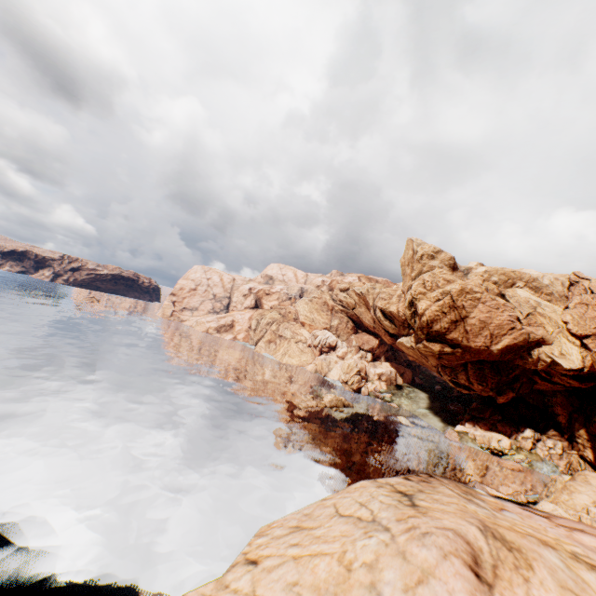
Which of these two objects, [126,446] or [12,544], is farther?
[126,446]

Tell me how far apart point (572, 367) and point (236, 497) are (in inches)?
2497

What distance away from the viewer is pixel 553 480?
40969 mm

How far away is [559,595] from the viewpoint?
5.08 m

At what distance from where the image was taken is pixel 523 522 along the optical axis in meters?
7.00

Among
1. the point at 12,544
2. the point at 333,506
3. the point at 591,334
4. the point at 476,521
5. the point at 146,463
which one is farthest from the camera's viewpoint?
the point at 591,334

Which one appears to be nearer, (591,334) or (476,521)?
(476,521)

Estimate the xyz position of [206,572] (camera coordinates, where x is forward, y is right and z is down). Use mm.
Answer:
(20781, -6397, 19125)

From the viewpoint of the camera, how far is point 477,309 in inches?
2276

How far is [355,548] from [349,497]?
90.9 inches

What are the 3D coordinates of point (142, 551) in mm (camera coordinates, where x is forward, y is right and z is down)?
(21016, -11000, 17896)

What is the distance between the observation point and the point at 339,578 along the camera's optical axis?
5027 millimetres

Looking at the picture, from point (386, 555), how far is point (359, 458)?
44.5 metres

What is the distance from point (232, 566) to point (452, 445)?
69596 mm

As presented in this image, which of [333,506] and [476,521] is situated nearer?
[476,521]

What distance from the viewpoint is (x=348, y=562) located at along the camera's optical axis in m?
5.25

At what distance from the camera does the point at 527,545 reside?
585 cm

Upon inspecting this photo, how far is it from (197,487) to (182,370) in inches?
1513

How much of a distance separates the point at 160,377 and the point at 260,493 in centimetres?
3400

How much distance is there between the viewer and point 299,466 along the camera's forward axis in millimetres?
37938

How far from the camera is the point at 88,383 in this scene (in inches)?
1799

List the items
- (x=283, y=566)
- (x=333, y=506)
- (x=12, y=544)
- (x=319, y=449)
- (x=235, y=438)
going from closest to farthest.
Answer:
1. (x=283, y=566)
2. (x=333, y=506)
3. (x=12, y=544)
4. (x=235, y=438)
5. (x=319, y=449)

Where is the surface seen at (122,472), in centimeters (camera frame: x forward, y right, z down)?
(2836, -1671, 1662)
